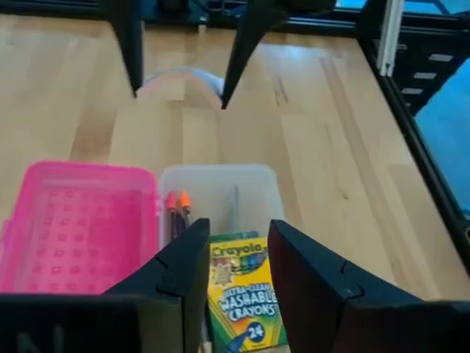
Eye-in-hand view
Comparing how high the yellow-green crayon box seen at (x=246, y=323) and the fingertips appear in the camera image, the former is lower.
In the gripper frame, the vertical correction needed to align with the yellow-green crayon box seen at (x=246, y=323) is 15.3 cm down.
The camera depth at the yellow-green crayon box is 27.2 cm.
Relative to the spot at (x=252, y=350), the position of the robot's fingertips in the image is higher.
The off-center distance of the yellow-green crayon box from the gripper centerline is 1.9 cm right.
